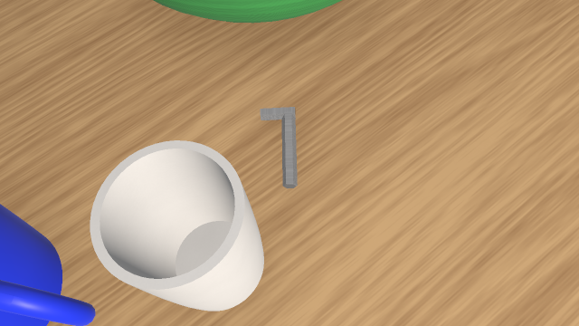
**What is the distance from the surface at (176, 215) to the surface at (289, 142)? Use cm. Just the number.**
8

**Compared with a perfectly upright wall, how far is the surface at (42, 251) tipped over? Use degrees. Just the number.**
6

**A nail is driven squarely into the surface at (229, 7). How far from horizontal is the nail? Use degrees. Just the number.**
17

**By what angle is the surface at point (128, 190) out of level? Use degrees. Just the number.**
90

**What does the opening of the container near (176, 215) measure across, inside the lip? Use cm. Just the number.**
5

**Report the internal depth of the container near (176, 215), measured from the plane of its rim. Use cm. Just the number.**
8

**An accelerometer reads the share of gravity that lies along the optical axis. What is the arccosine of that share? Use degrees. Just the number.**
26

